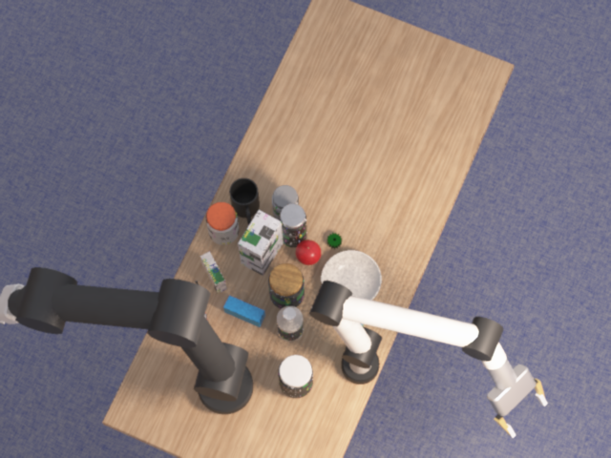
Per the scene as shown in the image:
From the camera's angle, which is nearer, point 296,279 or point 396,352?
point 296,279

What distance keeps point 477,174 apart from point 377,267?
1049mm

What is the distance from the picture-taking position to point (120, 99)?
4633mm

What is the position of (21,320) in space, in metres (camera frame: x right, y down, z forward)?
(-0.588, 0.189, 3.041)

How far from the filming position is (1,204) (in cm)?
452.0

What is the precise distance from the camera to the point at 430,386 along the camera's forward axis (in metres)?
4.32

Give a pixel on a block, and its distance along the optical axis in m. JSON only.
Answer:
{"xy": [244, 311], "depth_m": 3.542}

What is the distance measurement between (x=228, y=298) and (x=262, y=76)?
127.9cm

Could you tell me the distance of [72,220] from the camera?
4.50m

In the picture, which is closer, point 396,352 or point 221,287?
point 221,287

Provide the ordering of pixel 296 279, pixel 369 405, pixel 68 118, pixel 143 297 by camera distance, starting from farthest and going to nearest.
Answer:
pixel 68 118
pixel 369 405
pixel 296 279
pixel 143 297

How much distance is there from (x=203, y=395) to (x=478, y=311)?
1.19 metres

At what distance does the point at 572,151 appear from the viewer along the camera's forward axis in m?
4.56

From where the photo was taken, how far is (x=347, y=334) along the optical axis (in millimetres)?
3230

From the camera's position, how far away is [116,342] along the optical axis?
4373mm

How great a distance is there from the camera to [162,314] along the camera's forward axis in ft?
9.59

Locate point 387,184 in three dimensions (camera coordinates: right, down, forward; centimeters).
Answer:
(20.5, -11.2, 369.5)

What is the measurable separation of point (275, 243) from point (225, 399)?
16.27 inches

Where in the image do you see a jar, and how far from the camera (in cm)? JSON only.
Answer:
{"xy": [284, 198], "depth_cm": 357.4}
